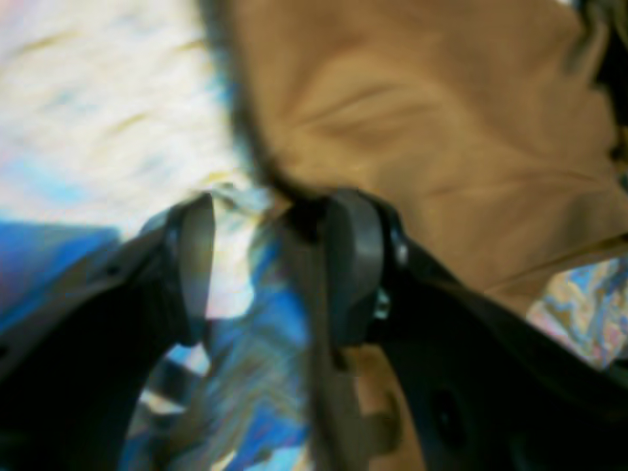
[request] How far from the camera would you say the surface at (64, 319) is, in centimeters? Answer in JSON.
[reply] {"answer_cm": 5.9}
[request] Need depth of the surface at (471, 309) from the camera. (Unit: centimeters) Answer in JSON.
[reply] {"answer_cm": 6.9}
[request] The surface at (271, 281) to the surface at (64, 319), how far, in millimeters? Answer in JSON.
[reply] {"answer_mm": 69}
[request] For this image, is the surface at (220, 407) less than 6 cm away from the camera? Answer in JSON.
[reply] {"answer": false}
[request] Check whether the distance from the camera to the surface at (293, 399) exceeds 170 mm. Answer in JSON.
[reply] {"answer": false}
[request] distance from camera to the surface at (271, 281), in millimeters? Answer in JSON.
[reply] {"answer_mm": 122}
